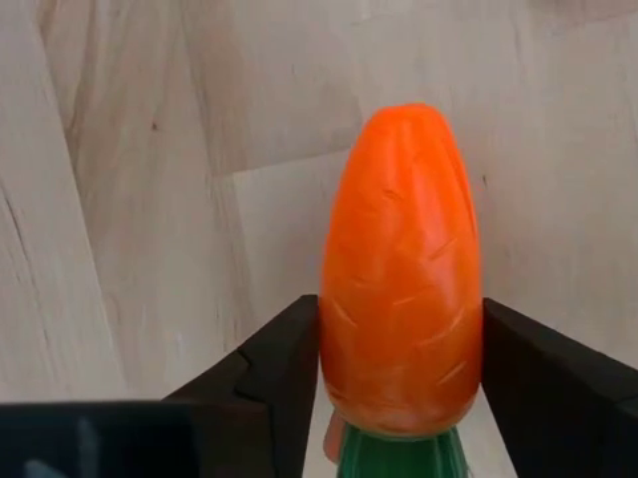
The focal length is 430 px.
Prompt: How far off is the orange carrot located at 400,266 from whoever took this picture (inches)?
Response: 3.5

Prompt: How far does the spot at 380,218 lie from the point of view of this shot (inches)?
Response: 3.5

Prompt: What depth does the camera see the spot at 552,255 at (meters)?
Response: 0.113

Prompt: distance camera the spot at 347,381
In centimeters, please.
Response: 9.2

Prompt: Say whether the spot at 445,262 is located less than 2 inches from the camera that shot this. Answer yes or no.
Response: no

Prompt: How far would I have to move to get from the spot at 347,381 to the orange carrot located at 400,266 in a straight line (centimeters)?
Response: 2.8

